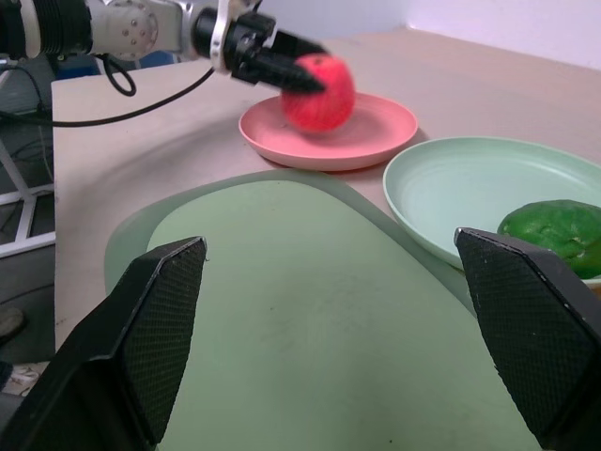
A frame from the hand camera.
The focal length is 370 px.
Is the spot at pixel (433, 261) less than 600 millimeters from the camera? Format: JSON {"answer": true}
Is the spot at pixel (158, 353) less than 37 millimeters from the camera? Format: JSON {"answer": false}
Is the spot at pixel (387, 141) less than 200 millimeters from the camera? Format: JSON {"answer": false}
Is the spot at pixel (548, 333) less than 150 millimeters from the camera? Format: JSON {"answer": true}
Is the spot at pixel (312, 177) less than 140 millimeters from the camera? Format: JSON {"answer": false}
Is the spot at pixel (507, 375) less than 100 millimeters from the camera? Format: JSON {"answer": true}
